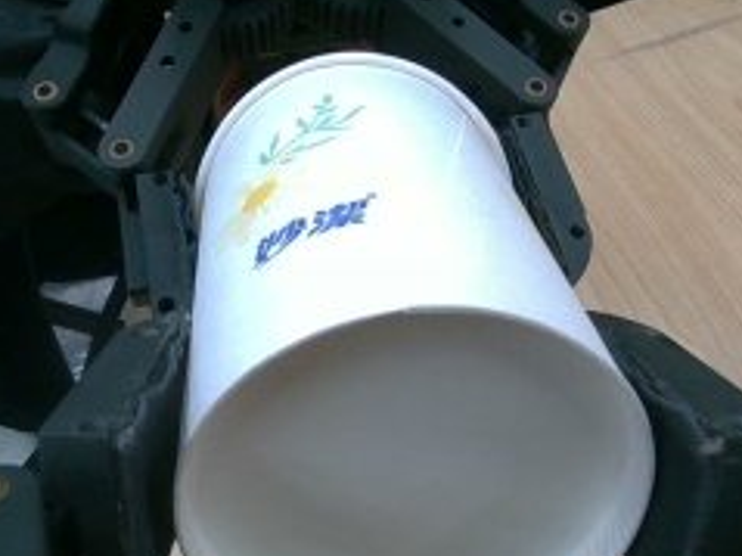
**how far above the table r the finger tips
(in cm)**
Approx. 12.8 cm

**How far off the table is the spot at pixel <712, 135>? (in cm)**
Approx. 0.0 cm

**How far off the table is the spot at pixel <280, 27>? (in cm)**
Approx. 15.8 cm

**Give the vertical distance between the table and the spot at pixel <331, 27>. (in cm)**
Approx. 15.4 cm

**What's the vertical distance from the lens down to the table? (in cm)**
Approx. 21.0 cm

